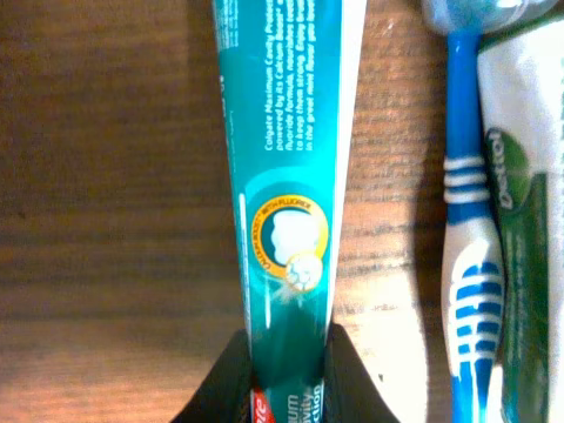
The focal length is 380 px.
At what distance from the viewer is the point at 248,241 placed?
7.0 centimetres

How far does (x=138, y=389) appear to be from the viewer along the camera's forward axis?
0.332ft

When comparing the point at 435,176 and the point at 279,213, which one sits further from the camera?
the point at 435,176

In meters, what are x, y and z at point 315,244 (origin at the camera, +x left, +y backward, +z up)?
(-0.006, -0.070, -0.006)

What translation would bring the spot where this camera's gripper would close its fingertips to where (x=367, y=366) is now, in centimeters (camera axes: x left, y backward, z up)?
(-2.5, -0.6, -0.6)

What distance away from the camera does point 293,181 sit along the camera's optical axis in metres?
0.066

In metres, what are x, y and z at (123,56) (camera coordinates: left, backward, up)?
(0.035, -0.083, 0.034)

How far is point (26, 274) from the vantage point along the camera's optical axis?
9.4cm

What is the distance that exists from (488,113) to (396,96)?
0.065ft

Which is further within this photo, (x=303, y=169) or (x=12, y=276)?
(x=12, y=276)

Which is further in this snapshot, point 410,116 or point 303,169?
point 410,116

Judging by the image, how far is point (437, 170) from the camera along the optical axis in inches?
3.52

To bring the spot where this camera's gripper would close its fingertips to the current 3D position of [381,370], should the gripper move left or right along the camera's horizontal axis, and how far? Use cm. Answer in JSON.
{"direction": "right", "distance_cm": 2.9}

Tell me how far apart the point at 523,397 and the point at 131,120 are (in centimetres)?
10.3

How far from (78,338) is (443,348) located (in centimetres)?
9.5

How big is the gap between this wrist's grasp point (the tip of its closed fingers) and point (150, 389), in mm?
36

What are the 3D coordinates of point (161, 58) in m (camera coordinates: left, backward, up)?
(0.027, -0.083, 0.034)

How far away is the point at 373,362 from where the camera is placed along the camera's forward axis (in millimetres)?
100

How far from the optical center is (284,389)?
3.19 inches

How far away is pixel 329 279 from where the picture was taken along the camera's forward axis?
74 millimetres

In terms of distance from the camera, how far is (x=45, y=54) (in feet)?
0.272

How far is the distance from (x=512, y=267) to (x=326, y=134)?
0.155 feet

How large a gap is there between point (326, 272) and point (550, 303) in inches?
1.58
